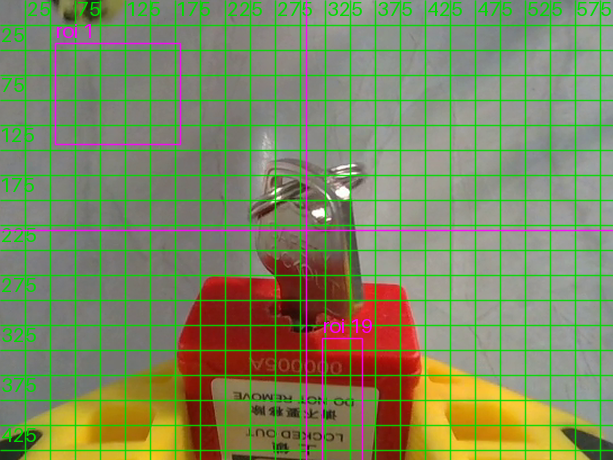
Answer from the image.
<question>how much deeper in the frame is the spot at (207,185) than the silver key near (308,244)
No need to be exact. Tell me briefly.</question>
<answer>By about 22 centimeters.</answer>
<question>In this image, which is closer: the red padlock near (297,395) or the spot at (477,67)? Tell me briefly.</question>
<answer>The nearer one is the red padlock near (297,395).</answer>
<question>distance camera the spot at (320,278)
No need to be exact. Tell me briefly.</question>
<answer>Depth: 7 centimeters.</answer>
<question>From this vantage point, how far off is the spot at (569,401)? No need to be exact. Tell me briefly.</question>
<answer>19 centimeters, roughly.</answer>
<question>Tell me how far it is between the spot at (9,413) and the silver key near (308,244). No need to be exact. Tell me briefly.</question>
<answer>I get 36 centimeters.</answer>
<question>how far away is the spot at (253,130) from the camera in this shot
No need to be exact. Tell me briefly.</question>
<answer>The spot at (253,130) sits about 29 centimeters away.</answer>
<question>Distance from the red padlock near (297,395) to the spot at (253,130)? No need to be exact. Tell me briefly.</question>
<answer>It comes to 24 centimeters.</answer>
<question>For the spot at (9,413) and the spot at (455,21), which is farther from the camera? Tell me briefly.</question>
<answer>Probably the spot at (9,413).</answer>
